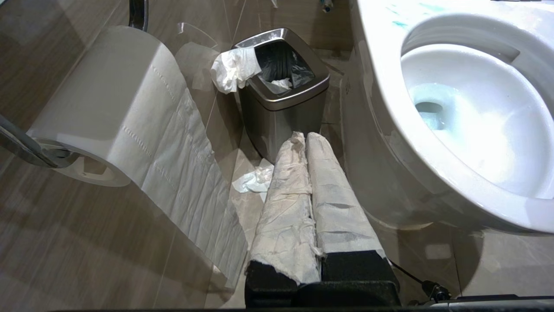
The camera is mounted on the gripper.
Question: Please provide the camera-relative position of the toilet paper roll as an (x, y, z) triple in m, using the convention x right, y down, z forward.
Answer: (-0.101, -0.026, 0.181)

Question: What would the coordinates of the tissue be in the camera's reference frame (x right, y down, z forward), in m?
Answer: (-0.094, -0.208, 0.645)

